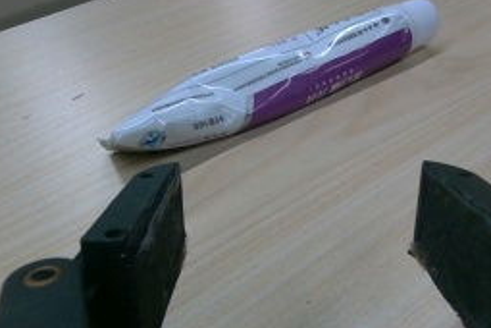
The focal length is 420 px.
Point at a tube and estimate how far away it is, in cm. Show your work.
Position in the image: (284, 74)
Edges: (104, 146), (437, 19)
Size in the image = sqrt((437 - 104)^2 + (146 - 19)^2) = 356 px
Real size: about 19.0 cm
Distance = focal length * real size / size in the image = 420 * 19.0 / 356 = 22.4 cm
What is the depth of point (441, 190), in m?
0.088
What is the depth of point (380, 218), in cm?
15.9
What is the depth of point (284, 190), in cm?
17.8
